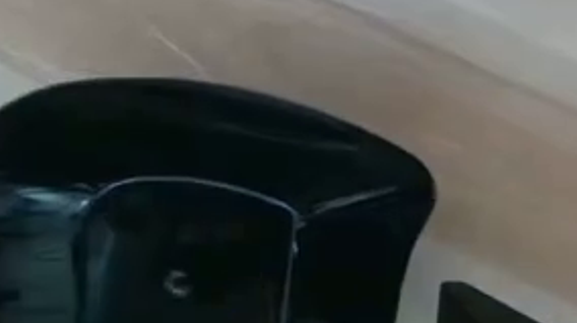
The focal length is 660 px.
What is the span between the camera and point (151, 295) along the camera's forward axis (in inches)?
4.69

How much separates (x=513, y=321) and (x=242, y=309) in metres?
0.037

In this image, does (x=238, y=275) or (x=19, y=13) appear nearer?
(x=238, y=275)

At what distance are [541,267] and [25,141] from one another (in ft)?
0.341

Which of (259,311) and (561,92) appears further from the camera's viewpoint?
(561,92)

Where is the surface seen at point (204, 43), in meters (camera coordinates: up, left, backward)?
(0.024, 0.017, -0.139)

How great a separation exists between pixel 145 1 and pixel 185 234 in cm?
5.2

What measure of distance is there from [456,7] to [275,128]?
0.047 metres

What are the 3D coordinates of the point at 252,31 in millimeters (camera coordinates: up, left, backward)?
(27, 7, -138)

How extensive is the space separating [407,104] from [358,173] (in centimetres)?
2.8

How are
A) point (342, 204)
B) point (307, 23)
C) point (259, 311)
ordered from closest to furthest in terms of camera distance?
point (259, 311), point (342, 204), point (307, 23)

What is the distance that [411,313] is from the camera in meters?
0.140

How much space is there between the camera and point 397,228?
11.6cm

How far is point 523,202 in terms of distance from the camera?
135 millimetres

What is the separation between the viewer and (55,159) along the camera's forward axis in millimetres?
119

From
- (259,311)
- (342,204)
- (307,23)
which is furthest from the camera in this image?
(307,23)

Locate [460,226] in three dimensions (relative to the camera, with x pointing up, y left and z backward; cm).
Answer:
(-1.4, -3.6, -13.7)

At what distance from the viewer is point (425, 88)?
0.135 metres

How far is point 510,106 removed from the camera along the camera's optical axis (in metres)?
0.133

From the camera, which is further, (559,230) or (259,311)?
(559,230)

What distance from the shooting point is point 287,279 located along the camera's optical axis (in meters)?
0.117

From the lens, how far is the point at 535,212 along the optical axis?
5.30 inches

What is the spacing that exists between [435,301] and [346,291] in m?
0.031
